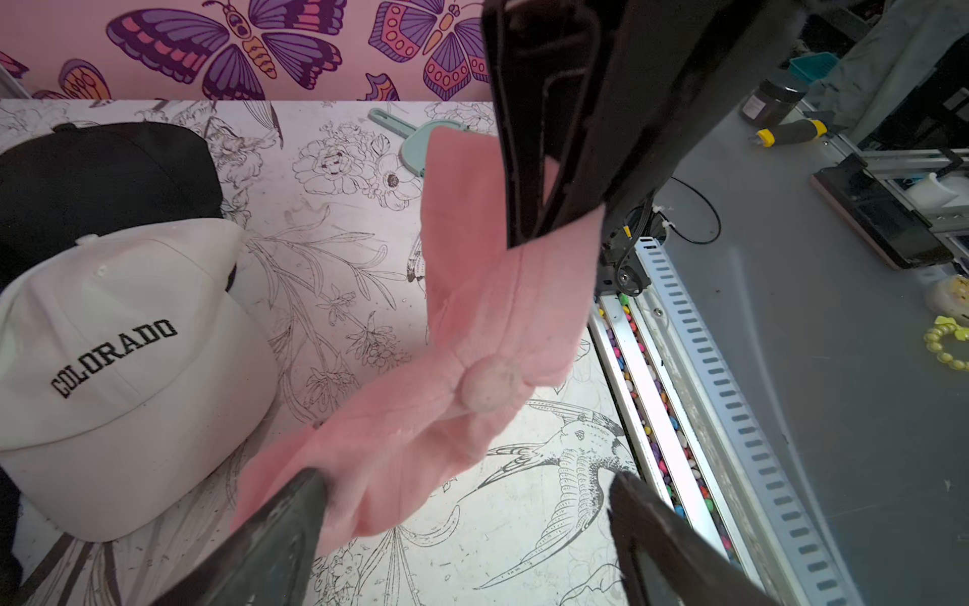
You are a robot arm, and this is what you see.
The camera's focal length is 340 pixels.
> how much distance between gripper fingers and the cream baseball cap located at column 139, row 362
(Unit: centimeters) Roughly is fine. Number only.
31
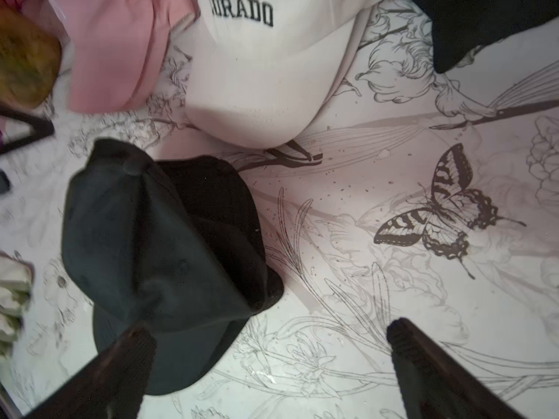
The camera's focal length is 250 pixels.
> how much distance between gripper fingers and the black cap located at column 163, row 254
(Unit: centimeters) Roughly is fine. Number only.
9
